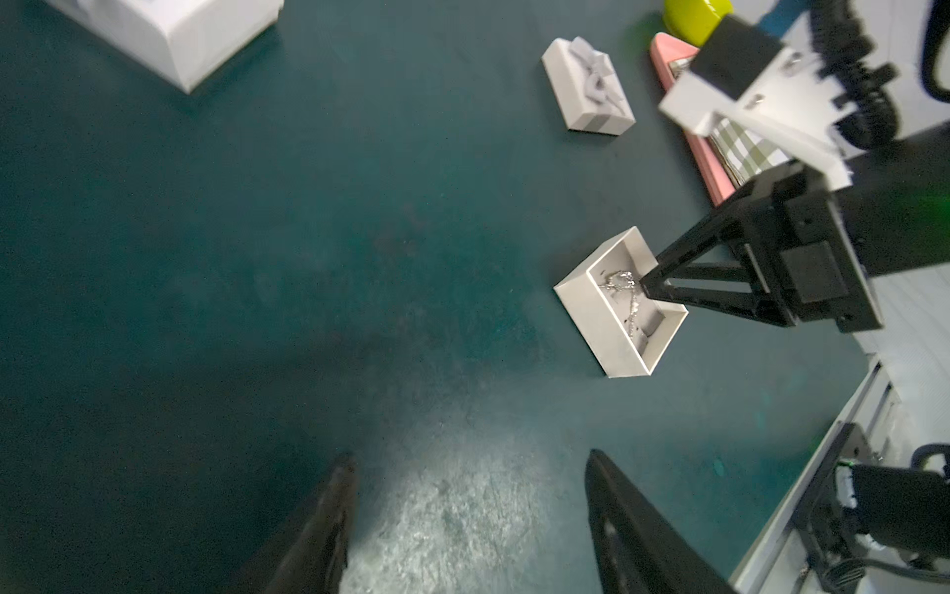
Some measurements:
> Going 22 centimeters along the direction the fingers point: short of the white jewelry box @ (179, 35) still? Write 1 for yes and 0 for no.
0
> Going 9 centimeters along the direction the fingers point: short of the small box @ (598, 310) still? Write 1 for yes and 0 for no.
1
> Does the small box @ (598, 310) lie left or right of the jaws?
right
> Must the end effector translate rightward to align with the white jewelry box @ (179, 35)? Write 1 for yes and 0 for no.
0
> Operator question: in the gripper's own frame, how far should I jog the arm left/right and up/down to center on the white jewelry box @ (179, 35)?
12.1 centimeters left, 11.3 centimeters up
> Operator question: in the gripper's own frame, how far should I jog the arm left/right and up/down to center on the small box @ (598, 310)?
8.2 centimeters right, 2.1 centimeters down
